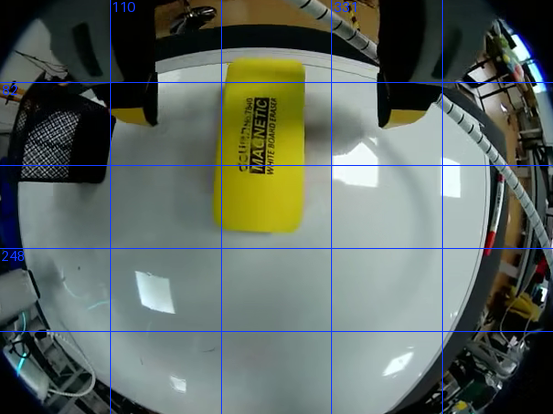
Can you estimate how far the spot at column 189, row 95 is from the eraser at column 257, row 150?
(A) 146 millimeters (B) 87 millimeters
B
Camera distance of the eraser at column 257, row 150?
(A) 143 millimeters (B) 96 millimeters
B
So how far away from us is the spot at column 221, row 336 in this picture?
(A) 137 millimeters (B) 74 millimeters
A
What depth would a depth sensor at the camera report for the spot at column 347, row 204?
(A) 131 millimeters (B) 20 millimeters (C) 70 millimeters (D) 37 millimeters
A
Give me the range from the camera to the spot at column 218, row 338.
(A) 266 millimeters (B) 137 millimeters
B
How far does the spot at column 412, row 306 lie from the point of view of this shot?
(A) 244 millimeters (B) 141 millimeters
B
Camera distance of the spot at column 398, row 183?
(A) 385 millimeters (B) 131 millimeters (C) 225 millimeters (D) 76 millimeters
B
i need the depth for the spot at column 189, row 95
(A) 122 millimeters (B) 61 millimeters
A
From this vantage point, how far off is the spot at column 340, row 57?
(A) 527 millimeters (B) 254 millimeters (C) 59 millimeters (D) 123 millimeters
D
